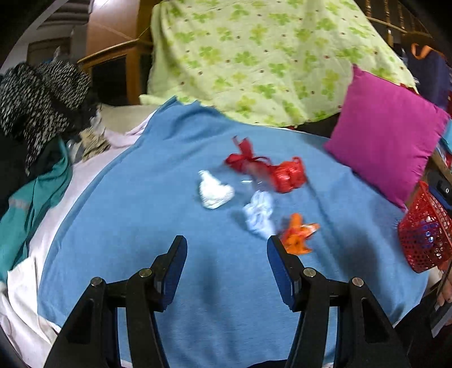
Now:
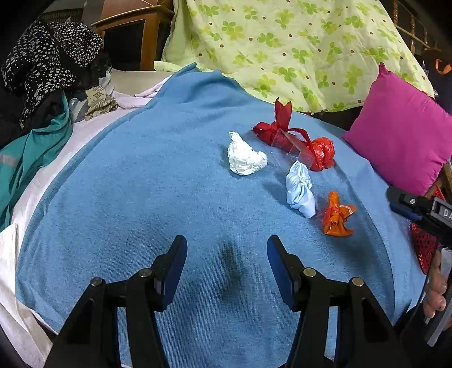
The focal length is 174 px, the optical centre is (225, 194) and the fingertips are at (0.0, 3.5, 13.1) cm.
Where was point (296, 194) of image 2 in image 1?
[253, 222]
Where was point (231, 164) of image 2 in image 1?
[202, 200]
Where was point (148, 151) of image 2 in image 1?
[137, 192]
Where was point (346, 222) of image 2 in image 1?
[309, 240]
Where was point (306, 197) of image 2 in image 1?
[263, 224]
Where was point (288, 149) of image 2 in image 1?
[256, 176]
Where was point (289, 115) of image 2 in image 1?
[251, 147]
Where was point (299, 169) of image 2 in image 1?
[260, 198]
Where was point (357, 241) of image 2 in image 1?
[322, 256]
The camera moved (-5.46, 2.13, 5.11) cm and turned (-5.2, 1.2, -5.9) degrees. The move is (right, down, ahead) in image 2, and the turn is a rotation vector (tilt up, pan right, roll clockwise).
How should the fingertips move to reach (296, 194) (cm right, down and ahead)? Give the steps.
Same point in image 1: (253, 222)
Lens distortion: small
Without the rotation = (253, 222) rotated by (5.2, -1.2, 5.9) degrees = (247, 208)
Shift in x = 247 - 296 = -49 px
Pixels from centre = 247 - 225 = 22 px
Depth = (focal length * move right - pixels from centre * move ahead) / shift = (174 * (-5.46) - 22 * 5.11) / (-49) = (-950.04 - 112.42) / (-49) = -1062.46 / (-49) = 21.7 cm
Right of the camera: about 9.4 cm
Down from the camera: about 0.0 cm
Offset = (right, down, depth) - fingertips = (9.4, 0.0, 21.7) - (0.0, 3.5, 13.1) = (9.4, -3.5, 8.6) cm
Between the fingers? no
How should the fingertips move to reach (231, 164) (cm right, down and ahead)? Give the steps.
Same point in image 1: (202, 200)
Lens distortion: small
Without the rotation = (202, 200) rotated by (5.2, -1.2, 5.9) degrees = (199, 182)
Shift in x = 199 - 231 = -32 px
Pixels from centre = 199 - 225 = -26 px
Depth = (focal length * move right - pixels from centre * move ahead) / shift = (174 * (-5.46) - (-26) * 5.11) / (-32) = (-950.04 - (-132.86)) / (-32) = -817.18 / (-32) = 25.5 cm
Right of the camera = (x - centre x) * depth / focal length = (231 - 225) * 25.5 / 174 = 0.9 cm
Down from the camera = (y - centre y) * depth / focal length = (164 - 194) * 25.5 / 174 = -4.4 cm
Offset = (right, down, depth) - fingertips = (0.9, -4.4, 25.5) - (0.0, 3.5, 13.1) = (0.9, -7.9, 12.4) cm
Between the fingers? no
